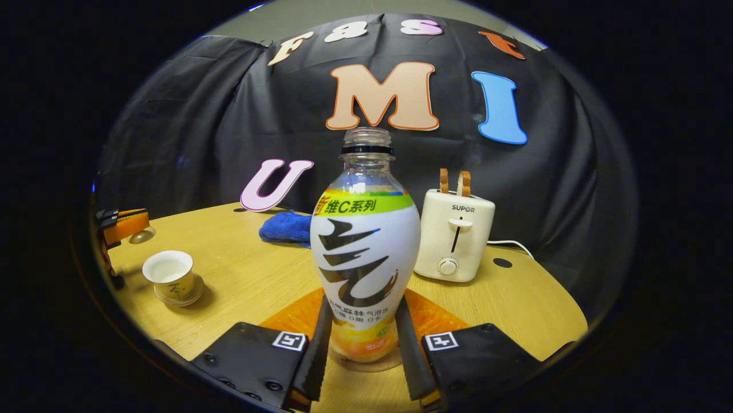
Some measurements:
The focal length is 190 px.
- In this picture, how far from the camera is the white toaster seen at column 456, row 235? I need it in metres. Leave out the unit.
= 0.262
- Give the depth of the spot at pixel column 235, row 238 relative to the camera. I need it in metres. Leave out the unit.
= 0.393
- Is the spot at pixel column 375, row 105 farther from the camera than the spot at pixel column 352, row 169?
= yes
